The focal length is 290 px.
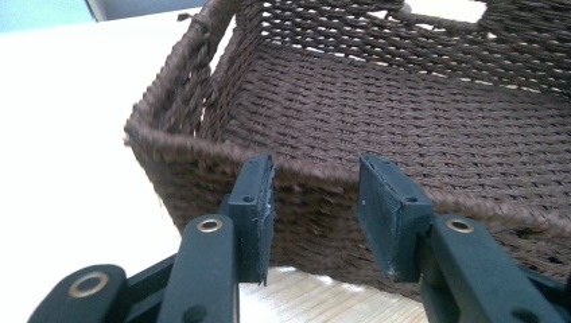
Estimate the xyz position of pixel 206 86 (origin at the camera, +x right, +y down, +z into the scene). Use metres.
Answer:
(-0.061, -0.057, 0.224)

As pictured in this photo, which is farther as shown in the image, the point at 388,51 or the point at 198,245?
the point at 388,51

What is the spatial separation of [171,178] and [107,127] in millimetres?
164

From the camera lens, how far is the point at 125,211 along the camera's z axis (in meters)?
0.223

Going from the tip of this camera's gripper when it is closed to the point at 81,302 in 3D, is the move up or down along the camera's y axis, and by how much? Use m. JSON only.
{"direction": "down", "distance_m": 0.018}

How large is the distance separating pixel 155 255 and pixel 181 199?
0.069m

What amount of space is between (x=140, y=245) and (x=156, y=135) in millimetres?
111

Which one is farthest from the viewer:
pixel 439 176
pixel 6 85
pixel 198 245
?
pixel 6 85

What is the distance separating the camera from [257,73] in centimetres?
32.6

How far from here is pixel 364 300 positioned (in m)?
0.201

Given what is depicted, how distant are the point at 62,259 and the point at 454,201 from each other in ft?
0.792

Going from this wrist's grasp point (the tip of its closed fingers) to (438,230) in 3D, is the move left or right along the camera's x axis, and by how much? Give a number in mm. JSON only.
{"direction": "right", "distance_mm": 26}

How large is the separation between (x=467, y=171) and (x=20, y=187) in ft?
1.233

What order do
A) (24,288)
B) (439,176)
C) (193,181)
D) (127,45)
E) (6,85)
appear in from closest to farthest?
(193,181)
(24,288)
(439,176)
(6,85)
(127,45)

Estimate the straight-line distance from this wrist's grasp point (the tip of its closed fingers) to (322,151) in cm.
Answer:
15.5

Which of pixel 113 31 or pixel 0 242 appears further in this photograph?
pixel 113 31

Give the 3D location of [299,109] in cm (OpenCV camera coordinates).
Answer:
(1.4, -5.3, 29.6)

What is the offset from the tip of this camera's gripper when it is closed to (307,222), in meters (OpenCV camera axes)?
(0.003, 0.026, 0.049)

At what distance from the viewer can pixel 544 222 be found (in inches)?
5.11

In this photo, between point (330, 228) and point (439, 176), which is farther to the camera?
point (439, 176)

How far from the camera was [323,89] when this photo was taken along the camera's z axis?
317mm

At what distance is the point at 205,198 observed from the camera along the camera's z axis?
15.6cm

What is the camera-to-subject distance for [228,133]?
27.1 centimetres

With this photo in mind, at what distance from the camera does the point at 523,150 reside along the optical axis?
0.285 metres

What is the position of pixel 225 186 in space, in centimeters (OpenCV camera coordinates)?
(-2.8, 1.2, 13.7)

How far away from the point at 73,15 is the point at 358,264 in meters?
1.549

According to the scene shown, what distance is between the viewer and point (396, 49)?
0.342 meters
